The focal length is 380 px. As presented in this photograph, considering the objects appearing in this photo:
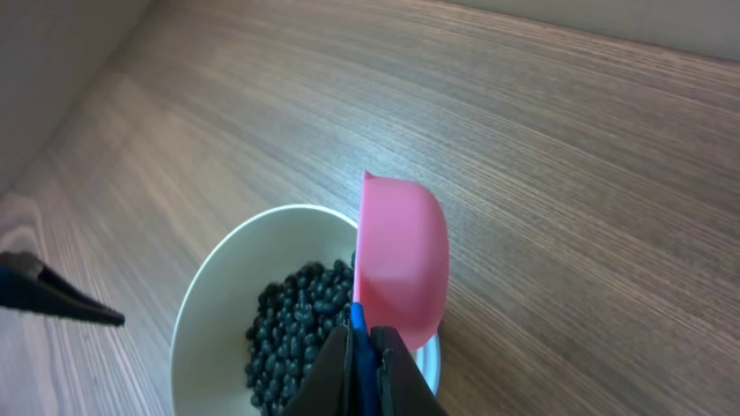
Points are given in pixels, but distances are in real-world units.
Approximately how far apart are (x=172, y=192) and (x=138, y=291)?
128mm

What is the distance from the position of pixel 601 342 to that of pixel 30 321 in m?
0.692

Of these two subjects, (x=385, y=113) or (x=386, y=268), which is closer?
(x=386, y=268)

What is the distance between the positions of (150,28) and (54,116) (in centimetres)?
25.2

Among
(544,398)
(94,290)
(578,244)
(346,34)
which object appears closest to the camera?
(544,398)

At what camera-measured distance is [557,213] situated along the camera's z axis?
0.883 ft

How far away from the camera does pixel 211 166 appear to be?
0.464 meters

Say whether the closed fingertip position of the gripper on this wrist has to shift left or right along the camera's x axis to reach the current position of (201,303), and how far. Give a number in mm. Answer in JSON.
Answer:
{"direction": "left", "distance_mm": 116}

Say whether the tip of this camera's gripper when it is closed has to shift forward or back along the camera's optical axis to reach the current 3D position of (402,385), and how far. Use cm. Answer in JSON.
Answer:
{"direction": "back", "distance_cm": 3.1}

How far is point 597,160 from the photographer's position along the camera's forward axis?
0.270 metres

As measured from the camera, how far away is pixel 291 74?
0.458 m

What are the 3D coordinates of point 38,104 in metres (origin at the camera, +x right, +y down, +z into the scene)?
(-0.604, -0.190, 0.685)

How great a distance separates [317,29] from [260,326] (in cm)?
36.4

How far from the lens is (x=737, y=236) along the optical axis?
221mm

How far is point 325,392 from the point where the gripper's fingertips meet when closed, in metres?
0.034

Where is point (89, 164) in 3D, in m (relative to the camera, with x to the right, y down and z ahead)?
(-0.455, -0.071, 0.611)

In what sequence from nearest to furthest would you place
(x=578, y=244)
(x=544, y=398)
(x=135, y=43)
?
(x=544, y=398) < (x=578, y=244) < (x=135, y=43)

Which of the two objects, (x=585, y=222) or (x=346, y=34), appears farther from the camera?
(x=346, y=34)

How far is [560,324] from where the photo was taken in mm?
245

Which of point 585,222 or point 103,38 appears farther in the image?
point 103,38

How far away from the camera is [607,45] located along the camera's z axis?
0.295 metres

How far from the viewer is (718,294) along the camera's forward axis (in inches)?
8.49

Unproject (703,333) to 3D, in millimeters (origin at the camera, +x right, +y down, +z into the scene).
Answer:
(193, 72, 213)

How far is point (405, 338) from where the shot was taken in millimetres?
126

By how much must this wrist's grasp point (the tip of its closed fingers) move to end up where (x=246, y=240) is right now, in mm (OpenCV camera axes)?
(-85, -11, 173)

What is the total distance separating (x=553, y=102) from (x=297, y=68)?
295 mm

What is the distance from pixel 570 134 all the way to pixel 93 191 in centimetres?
64.8
